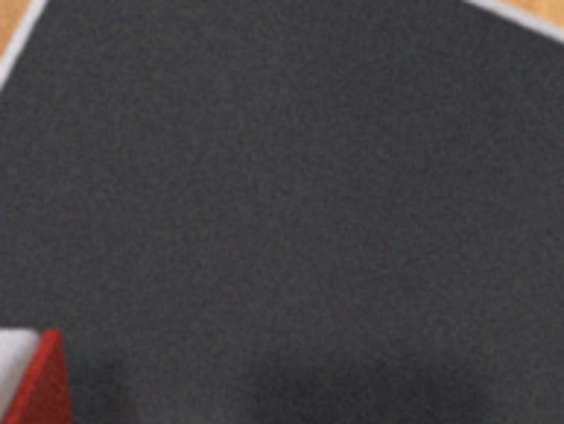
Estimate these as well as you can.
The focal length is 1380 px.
Prompt: From where this photo was taken, how far away is the spot at column 404, row 293?
Response: 14.9cm

Prompt: How distant is the phone located at column 530, row 337 from the spot at column 337, row 422?
Response: 2.3cm

Prompt: Find the real distance, not the image one, between the spot at column 404, row 293 and the spot at column 80, row 48.
Response: 4.6cm

Prompt: Find out if the phone located at column 530, row 337 is farther than 8cm from the camera
True or false?
Response: true

Prompt: How far back from the lens is the spot at column 422, row 124?
Response: 15.2cm

Prompt: What's the distance from my viewpoint to the spot at column 337, row 422?
Response: 14.8cm

Prompt: Q: distance between the spot at column 77, row 285 and the spot at column 229, row 276?
Response: 1.6cm

Prompt: What's the depth to the spot at column 80, row 48?
Response: 15.6cm

